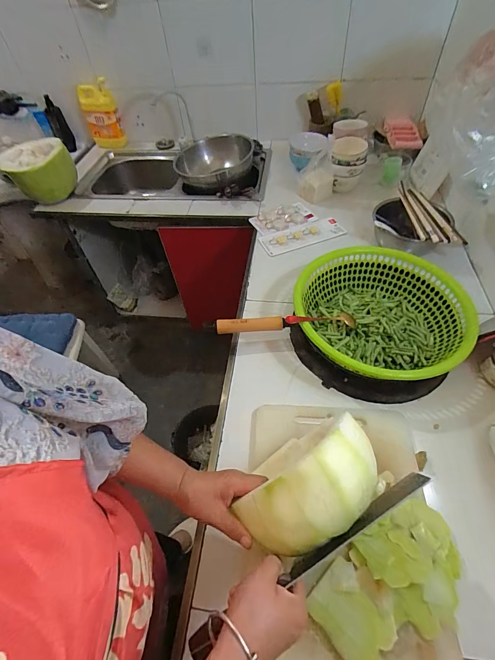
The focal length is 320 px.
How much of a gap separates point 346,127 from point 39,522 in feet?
4.180

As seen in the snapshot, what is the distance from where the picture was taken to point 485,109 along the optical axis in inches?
20.68

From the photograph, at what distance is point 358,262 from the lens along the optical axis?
787 mm

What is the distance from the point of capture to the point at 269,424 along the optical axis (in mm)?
614

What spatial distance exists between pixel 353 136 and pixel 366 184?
16.2 centimetres

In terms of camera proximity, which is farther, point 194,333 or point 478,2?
point 194,333

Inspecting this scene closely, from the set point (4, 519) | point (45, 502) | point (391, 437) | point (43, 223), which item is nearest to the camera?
point (4, 519)

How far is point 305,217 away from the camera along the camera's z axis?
3.373 ft

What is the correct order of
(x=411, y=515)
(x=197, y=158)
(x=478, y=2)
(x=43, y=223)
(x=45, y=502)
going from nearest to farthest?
(x=45, y=502), (x=411, y=515), (x=478, y=2), (x=197, y=158), (x=43, y=223)

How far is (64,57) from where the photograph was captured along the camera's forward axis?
1183 mm

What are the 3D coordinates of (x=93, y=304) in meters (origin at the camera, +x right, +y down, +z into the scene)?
(-0.997, -0.164, 2.037)

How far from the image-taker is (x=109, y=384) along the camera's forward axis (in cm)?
40.4

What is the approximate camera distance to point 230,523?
38.3cm

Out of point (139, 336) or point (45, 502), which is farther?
point (139, 336)

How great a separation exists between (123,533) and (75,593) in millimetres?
164

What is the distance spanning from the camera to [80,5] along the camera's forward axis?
1.034m

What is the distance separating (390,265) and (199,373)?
106.1 centimetres

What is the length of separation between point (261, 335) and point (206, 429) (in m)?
0.618

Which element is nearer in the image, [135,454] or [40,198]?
[135,454]

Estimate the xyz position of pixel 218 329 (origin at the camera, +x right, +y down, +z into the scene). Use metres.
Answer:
(-0.064, 0.000, 0.702)

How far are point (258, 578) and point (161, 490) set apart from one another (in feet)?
0.507

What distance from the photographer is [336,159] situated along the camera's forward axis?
1011 mm

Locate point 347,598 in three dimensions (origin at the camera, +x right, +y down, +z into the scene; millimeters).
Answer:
(136, 365, 428)
